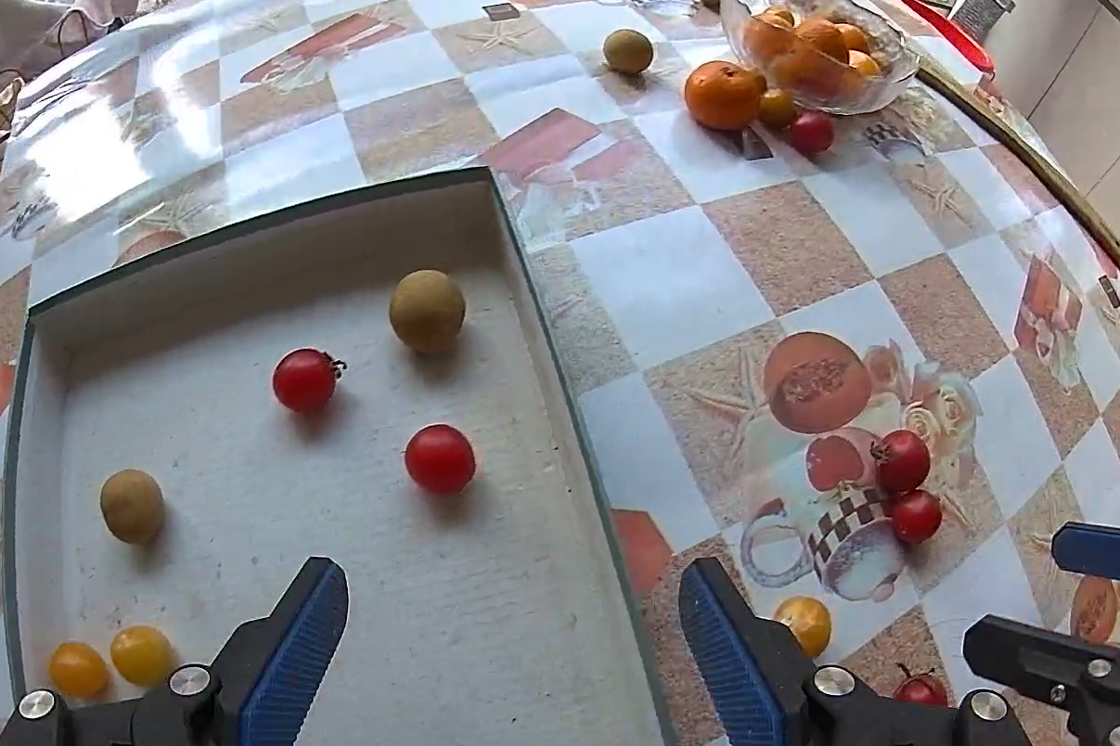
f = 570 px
If a tool must reach the red cherry tomato located at column 437, row 456 from the side facing the round red tomato located at column 901, row 456, is that right or left, from the camera's view? Right
Of the red cherry tomato located at column 437, row 456 and the round red tomato located at column 901, row 456, how many sit further right in the photo than the round red tomato located at column 901, row 456: none or one? None
